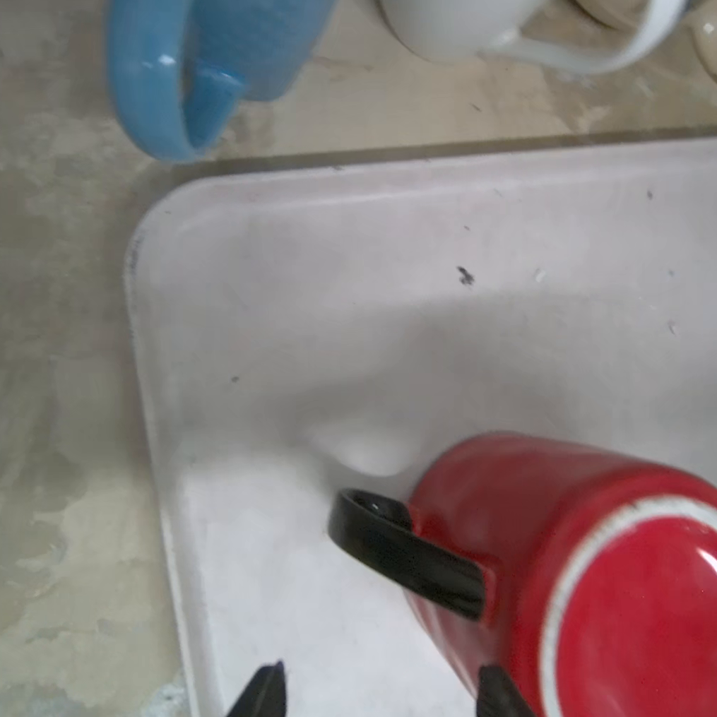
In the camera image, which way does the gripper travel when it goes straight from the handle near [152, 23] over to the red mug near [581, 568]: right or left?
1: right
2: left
1
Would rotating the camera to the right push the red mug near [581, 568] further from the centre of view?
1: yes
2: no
2
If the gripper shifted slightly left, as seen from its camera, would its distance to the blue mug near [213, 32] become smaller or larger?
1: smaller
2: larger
1
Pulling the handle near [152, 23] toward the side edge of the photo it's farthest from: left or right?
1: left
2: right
2
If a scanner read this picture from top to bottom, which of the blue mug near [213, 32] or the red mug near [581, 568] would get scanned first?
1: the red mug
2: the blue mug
2
